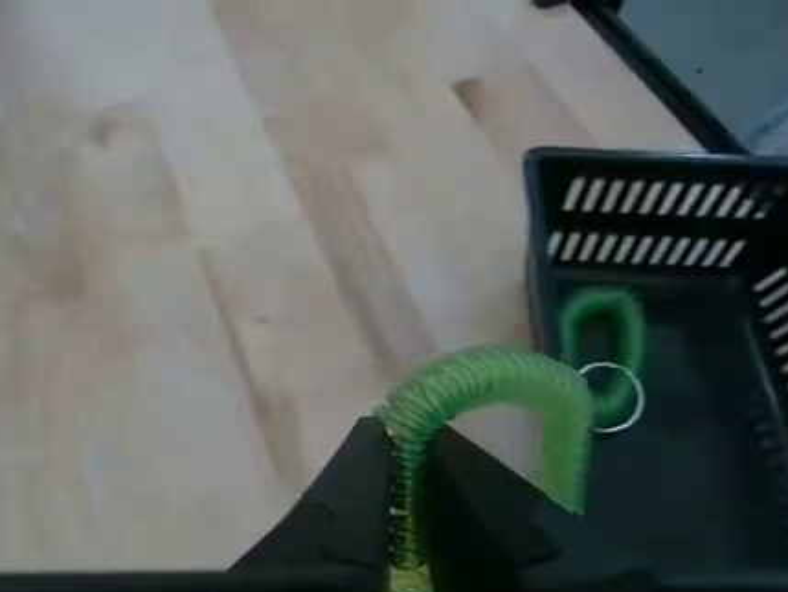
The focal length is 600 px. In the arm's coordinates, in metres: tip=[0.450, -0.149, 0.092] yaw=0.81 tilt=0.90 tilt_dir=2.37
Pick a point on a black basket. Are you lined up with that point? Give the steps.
Black basket: pixel (765, 471)
Where the gripper would land, going straight down: (397, 440)
Offset right in the image ~ 0.131 m
Offset up in the image ~ 0.024 m, after correcting for the viewing angle (in raw pixels, the point is below the landing spot)
Image right, in the arm's axes = (cos(yaw), sin(yaw)) = (cos(0.81), sin(0.81)) = (0.689, 0.724)
Image up, in the arm's axes = (-sin(yaw), cos(yaw)) = (-0.724, 0.689)
Move = offset right * image right + offset up * image up = 0.131 * (0.689, 0.724) + 0.024 * (-0.724, 0.689) = (0.073, 0.111) m
New position = tip + move = (0.450, -0.149) + (0.073, 0.111) = (0.523, -0.038) m
Distance to move = sqrt(0.073**2 + 0.111**2) = 0.133 m
Lined up (within 0.02 m)? 0.133 >= 0.02, so no
